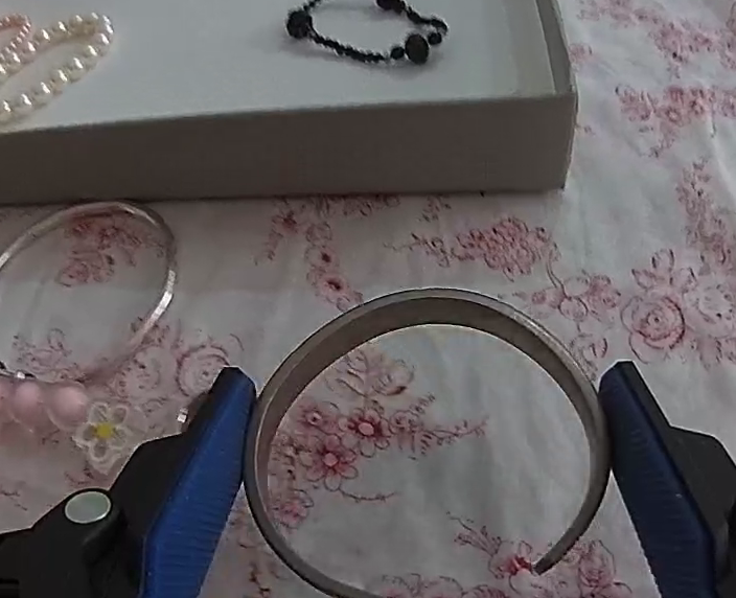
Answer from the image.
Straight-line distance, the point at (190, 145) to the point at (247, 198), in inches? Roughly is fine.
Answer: 1 inch
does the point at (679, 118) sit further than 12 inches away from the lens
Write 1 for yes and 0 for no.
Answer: 0
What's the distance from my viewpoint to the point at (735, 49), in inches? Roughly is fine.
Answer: 9 inches
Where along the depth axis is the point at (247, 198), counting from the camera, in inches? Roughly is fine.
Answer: 8 inches
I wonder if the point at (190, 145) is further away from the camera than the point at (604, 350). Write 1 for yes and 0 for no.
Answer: 1
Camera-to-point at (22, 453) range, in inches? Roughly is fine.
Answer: 6 inches
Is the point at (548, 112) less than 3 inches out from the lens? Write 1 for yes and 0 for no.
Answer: 0
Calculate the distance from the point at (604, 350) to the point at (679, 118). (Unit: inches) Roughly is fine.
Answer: 4 inches
